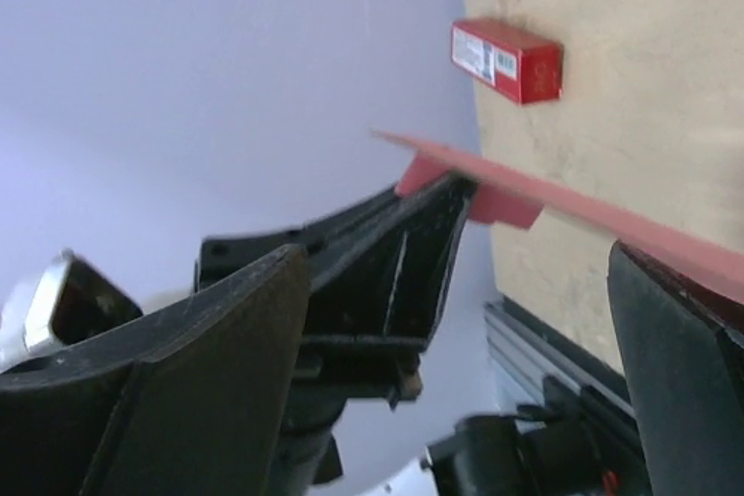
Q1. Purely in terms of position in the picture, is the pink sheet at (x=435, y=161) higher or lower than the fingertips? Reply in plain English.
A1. The pink sheet at (x=435, y=161) is higher in the picture.

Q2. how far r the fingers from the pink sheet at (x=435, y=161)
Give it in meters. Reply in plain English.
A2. 0.096 m, roughly.

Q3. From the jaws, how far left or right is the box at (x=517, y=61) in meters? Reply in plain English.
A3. It comes to 0.048 m right.

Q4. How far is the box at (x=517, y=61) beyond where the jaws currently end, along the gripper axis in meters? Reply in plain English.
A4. Something like 0.315 m.

